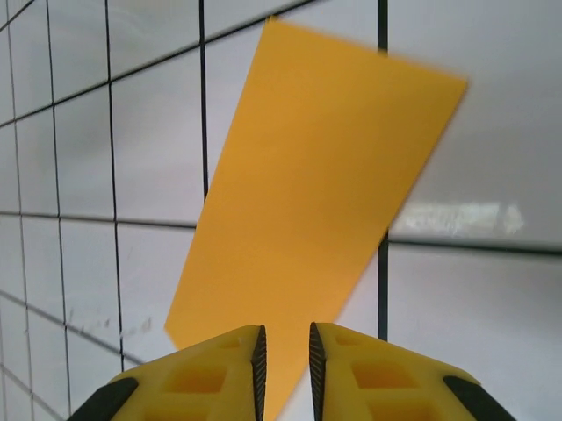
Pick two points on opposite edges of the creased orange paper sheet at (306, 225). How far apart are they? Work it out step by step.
Real size ≈ 13.9 cm
Opposite edges: (267, 342), (368, 48)
Apparent size = √((368 − 267)² + (342 − 48)²) = 311 px
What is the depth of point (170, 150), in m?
0.21
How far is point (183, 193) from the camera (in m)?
0.20
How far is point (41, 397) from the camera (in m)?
0.36
